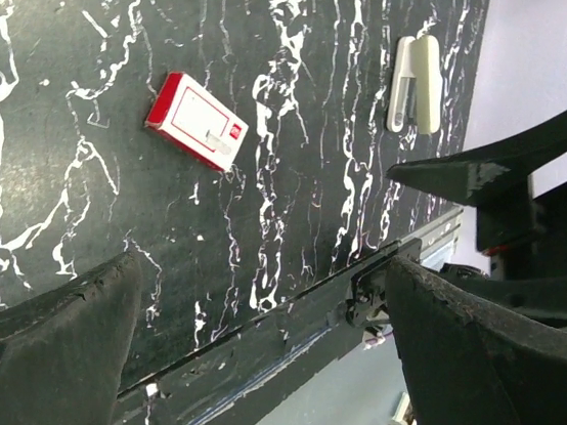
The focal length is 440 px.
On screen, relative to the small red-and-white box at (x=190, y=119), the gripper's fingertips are lower.
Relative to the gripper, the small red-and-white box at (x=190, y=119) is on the left.
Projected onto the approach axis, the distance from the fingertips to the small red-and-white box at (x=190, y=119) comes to 138 mm.
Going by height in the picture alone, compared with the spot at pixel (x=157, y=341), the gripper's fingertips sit higher.
